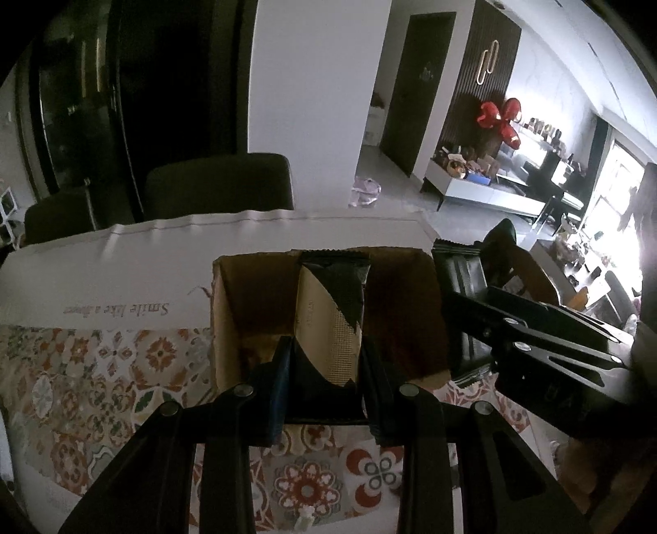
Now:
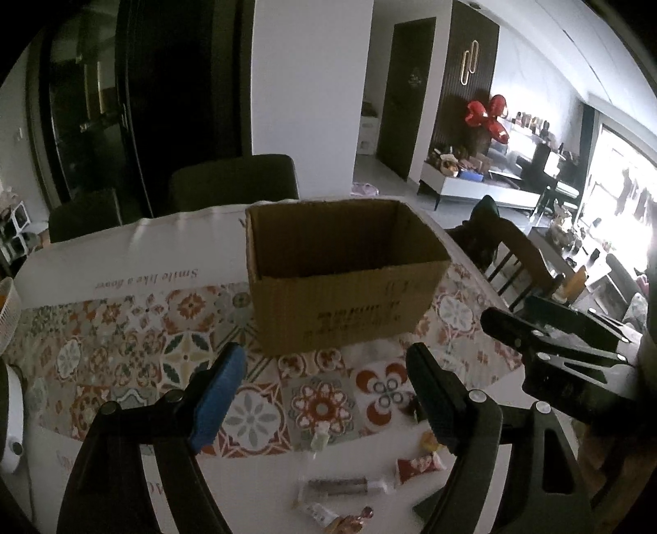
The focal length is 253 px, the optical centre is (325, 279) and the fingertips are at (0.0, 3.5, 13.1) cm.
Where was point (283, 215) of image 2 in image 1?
[263, 267]
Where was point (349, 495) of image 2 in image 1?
out of view
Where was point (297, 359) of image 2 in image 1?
[281, 435]
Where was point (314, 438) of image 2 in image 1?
[298, 522]
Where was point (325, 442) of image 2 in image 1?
[309, 524]
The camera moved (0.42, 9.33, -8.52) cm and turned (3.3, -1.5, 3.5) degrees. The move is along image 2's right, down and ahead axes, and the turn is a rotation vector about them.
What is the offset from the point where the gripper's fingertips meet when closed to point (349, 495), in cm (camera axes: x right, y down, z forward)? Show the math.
Same point in image 1: out of view, so can't triangulate
Depth by eye ~ 20.1 cm
Right of the camera ~ 2.6 cm
Down from the camera ~ 23.7 cm
Offset = (right, down, depth) - fingertips = (2.6, 23.7, 20.1) - (0.0, 3.5, 13.1) = (2.6, 20.2, 7.0) cm
Between the fingers? no
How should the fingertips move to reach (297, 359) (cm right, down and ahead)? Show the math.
Same point in image 1: (281, 435)
Lens distortion: too large to triangulate
Depth by eye ~ 33.1 cm
Right of the camera ~ -3.8 cm
Down from the camera ~ 10.9 cm
Offset = (right, down, depth) - fingertips = (-3.8, 10.9, 33.1) - (0.0, 3.5, 13.1) = (-3.8, 7.4, 20.0) cm
Between the fingers? no
